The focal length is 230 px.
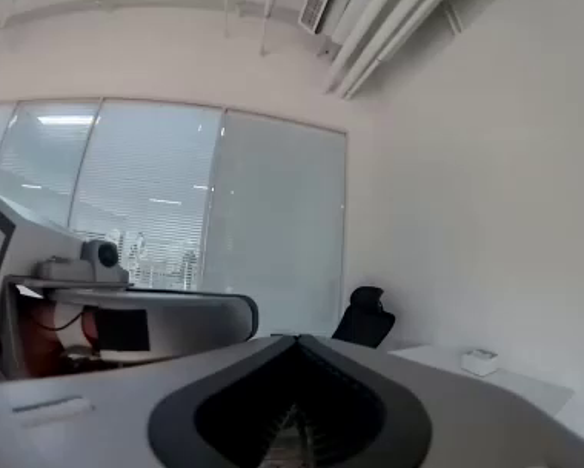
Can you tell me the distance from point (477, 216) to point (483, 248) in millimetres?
175

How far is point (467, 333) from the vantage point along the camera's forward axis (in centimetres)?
102.0

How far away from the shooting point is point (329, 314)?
1837 mm

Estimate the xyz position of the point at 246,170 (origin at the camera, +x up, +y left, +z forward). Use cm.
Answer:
(49.2, 35.2, 173.8)

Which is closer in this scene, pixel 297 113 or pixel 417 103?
pixel 417 103

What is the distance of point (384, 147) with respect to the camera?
73.53 inches

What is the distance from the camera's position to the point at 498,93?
83.9 centimetres

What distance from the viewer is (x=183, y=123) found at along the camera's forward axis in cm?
163.5

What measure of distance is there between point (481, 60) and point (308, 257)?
1.765 m

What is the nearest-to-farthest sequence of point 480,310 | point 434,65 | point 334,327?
point 480,310
point 434,65
point 334,327

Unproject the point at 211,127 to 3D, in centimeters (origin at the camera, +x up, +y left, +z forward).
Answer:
(84.4, 64.4, 168.8)

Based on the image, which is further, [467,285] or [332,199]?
[332,199]

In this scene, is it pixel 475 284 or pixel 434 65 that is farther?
pixel 434 65

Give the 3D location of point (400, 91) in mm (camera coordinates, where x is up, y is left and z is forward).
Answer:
(1187, -906, 1642)

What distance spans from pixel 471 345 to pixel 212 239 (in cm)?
175.5

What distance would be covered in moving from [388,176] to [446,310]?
1137 mm

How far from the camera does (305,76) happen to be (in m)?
1.890

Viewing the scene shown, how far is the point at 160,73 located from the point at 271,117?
1059 millimetres

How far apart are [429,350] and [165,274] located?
178.3 cm

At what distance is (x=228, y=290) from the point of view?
65.52 inches

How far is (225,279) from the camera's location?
1.663 metres

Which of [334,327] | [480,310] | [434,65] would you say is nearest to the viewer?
[480,310]

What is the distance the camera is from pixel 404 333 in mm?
1498
